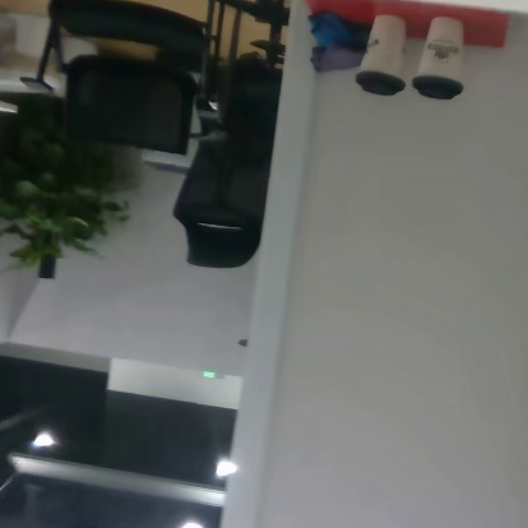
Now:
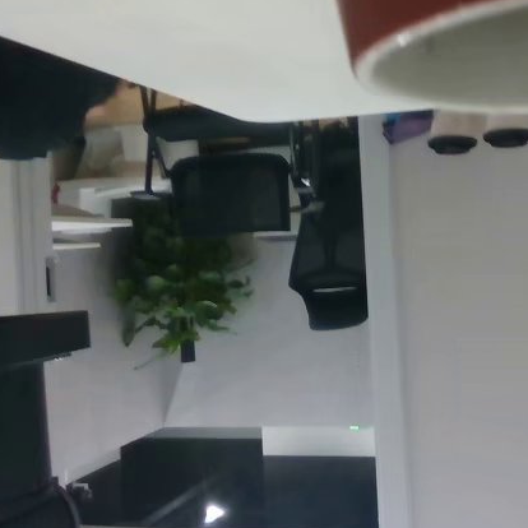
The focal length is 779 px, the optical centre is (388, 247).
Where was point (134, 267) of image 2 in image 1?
[4, 167]
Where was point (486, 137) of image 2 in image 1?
[415, 82]
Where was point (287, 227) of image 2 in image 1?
[184, 152]
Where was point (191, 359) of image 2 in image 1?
[50, 275]
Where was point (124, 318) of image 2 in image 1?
out of view
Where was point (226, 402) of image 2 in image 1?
[80, 326]
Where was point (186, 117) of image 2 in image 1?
[97, 9]
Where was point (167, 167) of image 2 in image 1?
[65, 61]
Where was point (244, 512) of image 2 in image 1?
[79, 443]
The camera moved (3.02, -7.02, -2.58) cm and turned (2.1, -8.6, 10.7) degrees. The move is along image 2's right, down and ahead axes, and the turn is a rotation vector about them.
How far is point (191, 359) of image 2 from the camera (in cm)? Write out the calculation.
In image 1: (50, 275)
Lens distortion: small
Without the rotation = (50, 275) rotated by (-2.1, 8.6, -10.7) degrees = (193, 350)
Disparity in y = 350 - 359 = -9 px, too small to triangulate
Depth ≈ 590.6 cm
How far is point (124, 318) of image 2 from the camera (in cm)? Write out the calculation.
In image 1: out of view, so can't triangulate
Depth ≈ 588.0 cm
